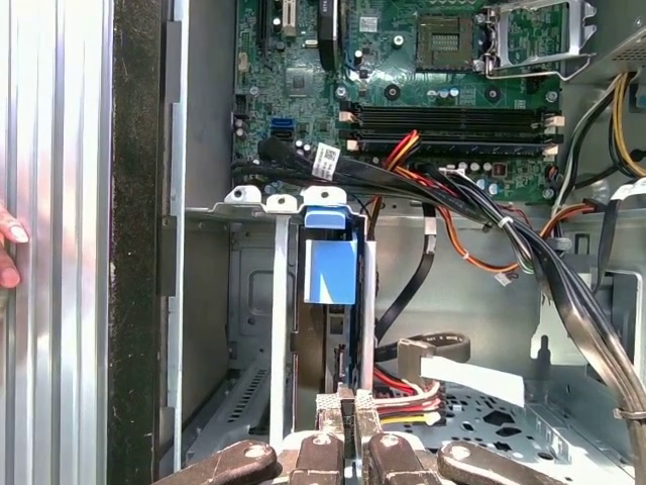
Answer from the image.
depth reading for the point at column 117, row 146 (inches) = 5.9
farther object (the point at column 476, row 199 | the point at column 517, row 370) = point at column 517, row 370
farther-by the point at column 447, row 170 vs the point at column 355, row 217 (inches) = 4.2
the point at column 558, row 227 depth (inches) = 10.9
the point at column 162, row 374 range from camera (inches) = 6.1
